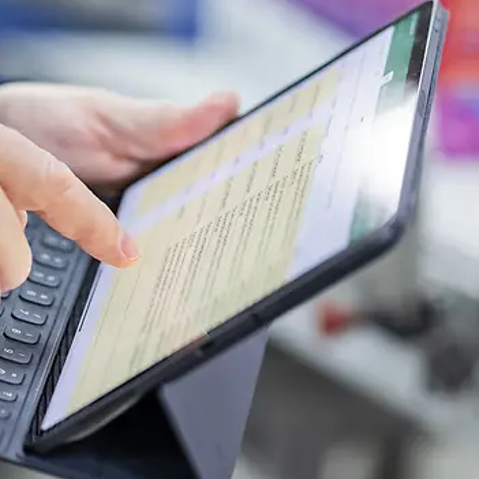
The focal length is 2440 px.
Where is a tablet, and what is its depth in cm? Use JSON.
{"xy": [250, 225], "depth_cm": 109.7}
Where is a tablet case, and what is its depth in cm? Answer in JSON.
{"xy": [115, 455], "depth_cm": 109.8}
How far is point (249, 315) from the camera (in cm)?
102.7
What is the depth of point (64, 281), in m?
1.23
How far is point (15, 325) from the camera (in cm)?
117.9
